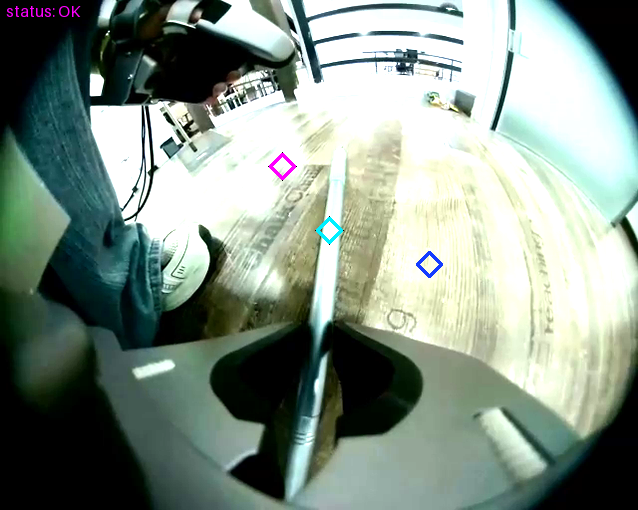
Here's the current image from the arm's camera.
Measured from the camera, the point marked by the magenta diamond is 258 millimeters away.
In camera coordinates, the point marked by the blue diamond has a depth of 119 millimeters.
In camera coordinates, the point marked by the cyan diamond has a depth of 145 millimeters.
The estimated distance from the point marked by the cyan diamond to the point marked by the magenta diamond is 195 millimeters.
